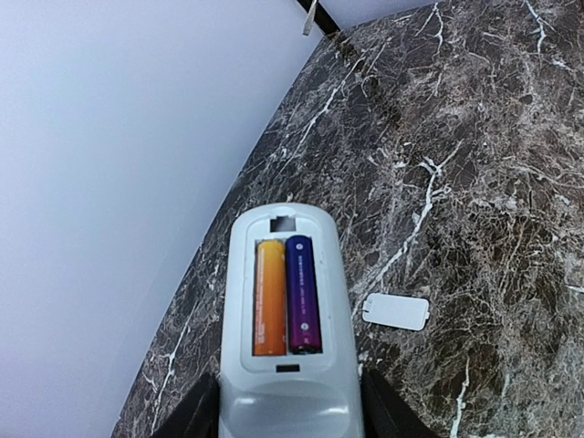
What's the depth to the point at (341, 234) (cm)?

Close to 34.4 cm.

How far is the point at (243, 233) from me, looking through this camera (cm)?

I'd estimate 12.3 cm.

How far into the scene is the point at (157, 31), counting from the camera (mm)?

Close to 466 mm.

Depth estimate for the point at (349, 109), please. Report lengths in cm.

It's about 45.1 cm away.

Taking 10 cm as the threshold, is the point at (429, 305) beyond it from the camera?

yes

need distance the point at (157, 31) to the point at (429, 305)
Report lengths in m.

~0.591 m

